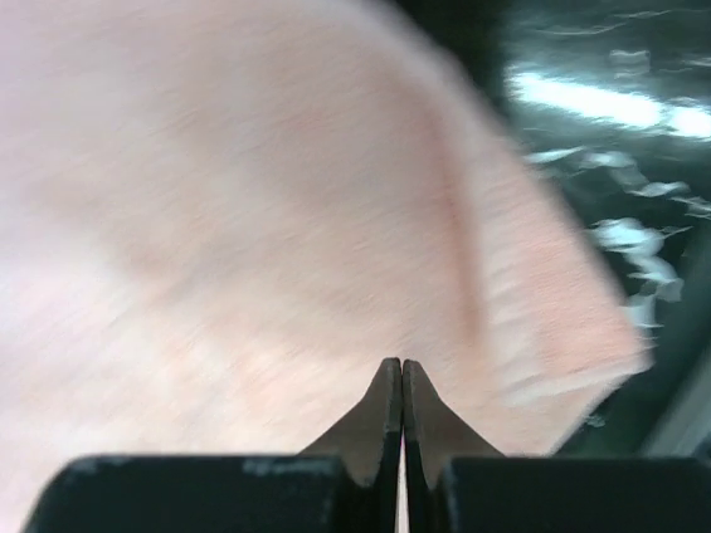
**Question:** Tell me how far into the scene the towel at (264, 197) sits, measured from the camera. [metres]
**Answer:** The towel at (264, 197) sits 0.177 m from the camera.

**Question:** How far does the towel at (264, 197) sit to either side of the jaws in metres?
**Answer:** The sideways correction needed to align the end effector with the towel at (264, 197) is 0.049 m left.

